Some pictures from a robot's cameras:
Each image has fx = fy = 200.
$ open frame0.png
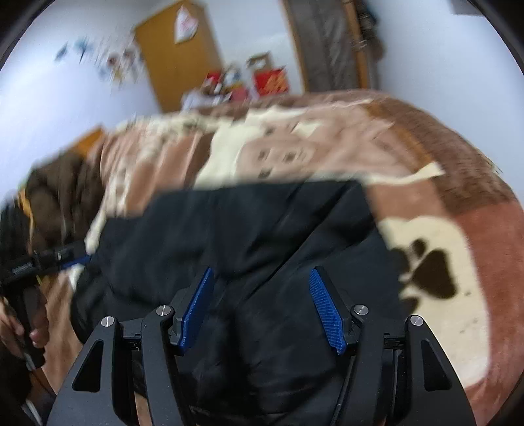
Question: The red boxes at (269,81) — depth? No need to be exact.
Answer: 2.05 metres.

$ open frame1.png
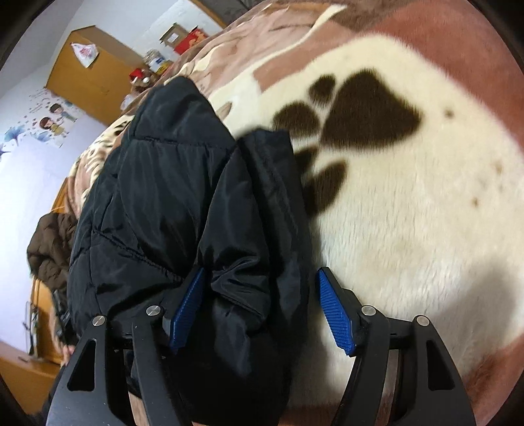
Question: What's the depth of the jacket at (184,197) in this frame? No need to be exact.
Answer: 0.11 metres.

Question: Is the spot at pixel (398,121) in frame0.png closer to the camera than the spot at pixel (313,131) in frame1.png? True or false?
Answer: False.

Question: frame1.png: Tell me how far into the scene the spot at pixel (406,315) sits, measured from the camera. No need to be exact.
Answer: 0.07 metres.

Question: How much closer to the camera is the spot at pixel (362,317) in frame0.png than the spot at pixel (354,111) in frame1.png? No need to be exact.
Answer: 0.04 metres.

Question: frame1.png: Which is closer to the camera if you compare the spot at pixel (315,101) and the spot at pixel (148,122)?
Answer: The spot at pixel (148,122).

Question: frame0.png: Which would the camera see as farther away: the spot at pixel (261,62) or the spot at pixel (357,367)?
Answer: The spot at pixel (261,62).

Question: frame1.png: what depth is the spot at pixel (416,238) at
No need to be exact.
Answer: 0.07 metres.

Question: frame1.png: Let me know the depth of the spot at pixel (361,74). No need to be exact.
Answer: 0.11 metres.

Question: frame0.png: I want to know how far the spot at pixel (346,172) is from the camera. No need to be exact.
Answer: 0.42 metres.

